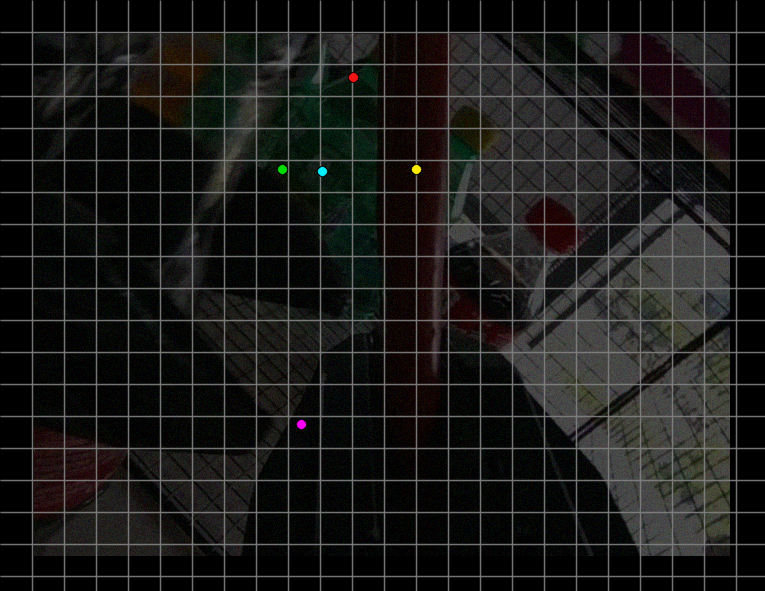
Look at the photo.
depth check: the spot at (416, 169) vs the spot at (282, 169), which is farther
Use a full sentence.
Given the spot at (416, 169) and the spot at (282, 169), the farther one from the lens is the spot at (282, 169).
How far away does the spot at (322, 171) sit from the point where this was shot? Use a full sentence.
Looking through the camera, the spot at (322, 171) is about 32.6 cm away.
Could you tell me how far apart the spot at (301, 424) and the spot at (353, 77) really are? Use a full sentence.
The Euclidean distance from the spot at (301, 424) to the spot at (353, 77) measures 29.1 cm.
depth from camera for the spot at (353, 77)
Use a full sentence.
The range from the camera to the spot at (353, 77) is 32.6 cm.
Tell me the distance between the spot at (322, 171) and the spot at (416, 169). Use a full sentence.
The straight-line distance between the spot at (322, 171) and the spot at (416, 169) is 26.6 cm.
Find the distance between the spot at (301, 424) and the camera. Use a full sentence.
The image puts the spot at (301, 424) at a depth of 7.1 cm.
